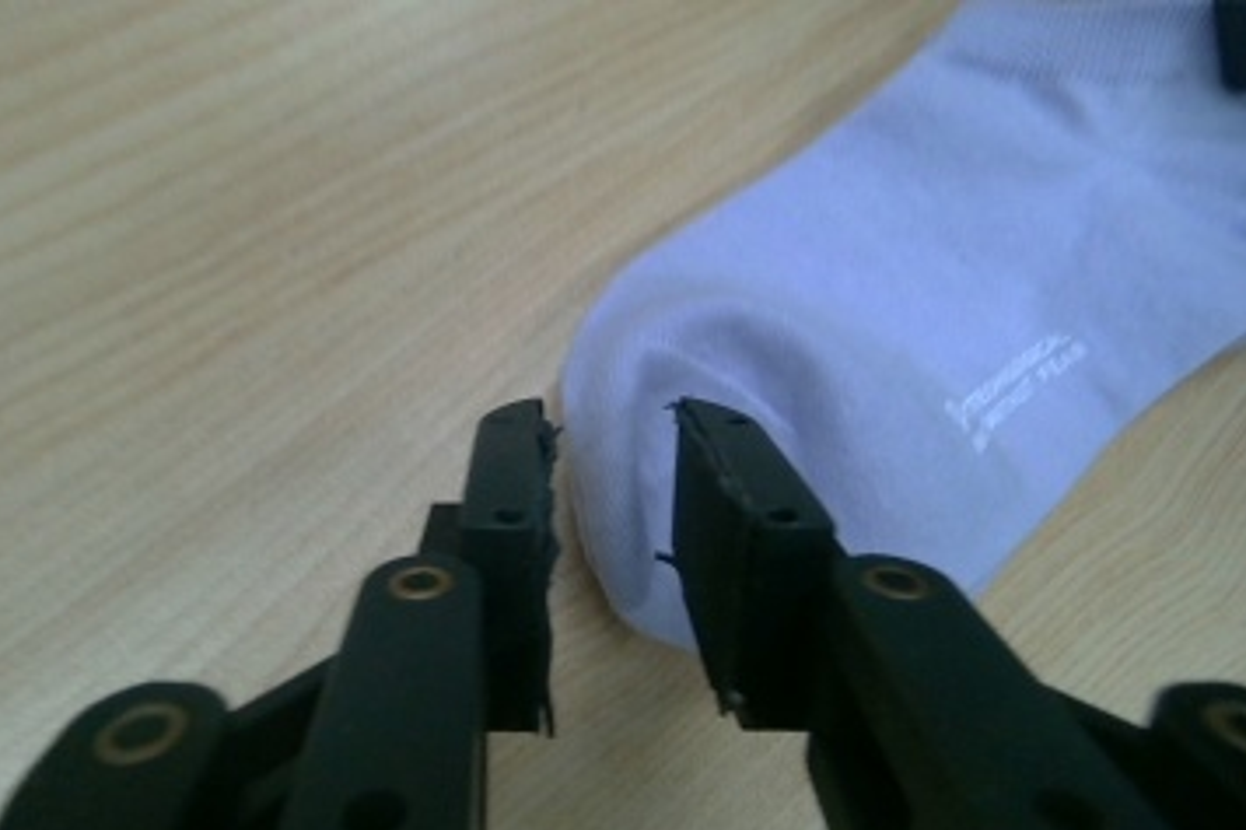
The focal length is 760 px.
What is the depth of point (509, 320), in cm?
14.4
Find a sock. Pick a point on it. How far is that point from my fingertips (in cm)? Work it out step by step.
Where the fingertips would meet: pixel (597, 471), depth ≈ 11.4 cm
Sock: pixel (943, 302), depth ≈ 14.8 cm
Forward = object depth - fingertip depth = 14.8 - 11.4 = 3.4 cm
Right of the fingertips ≈ 7.1 cm
Down from the fingertips ≈ -3.1 cm
Total distance = √(forward² + right² + down²) = √(3.4² + 7.1² + (-3.1)²) = 8.5 cm
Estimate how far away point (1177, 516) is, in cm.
14.6
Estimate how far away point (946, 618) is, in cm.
6.4
